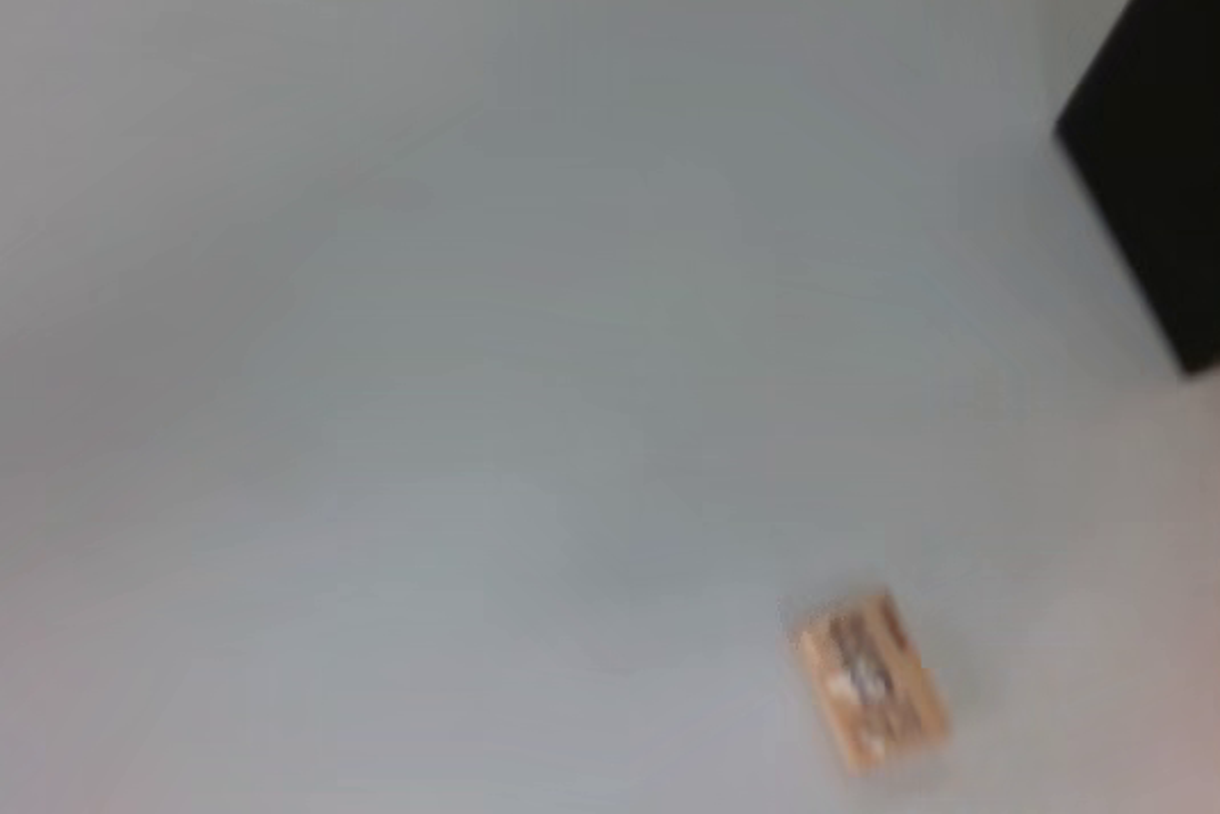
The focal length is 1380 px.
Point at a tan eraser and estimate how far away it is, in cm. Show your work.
Position in the image: (860, 657)
Opposite edges: (839, 605), (902, 754)
Apparent span = √((902 − 839)² + (754 − 605)²) = 162 px
True span ≈ 3.2 cm
Depth = focal length × true span / apparent span = 1380 × 3.2 / 162 = 27.3 cm
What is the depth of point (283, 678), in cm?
29.0
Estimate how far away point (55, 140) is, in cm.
33.8
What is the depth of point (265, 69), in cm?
34.7
